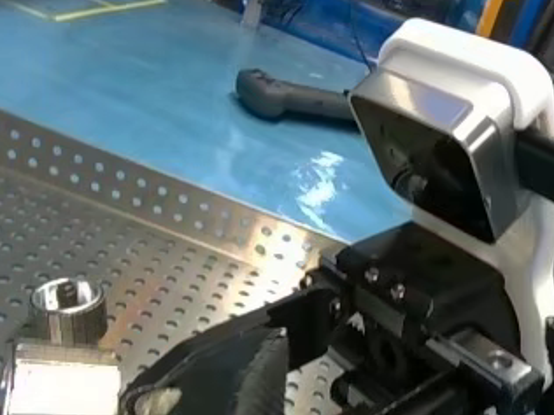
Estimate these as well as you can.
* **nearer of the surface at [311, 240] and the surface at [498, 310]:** surface at [498, 310]
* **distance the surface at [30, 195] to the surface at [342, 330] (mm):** 340
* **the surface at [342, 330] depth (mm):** 194
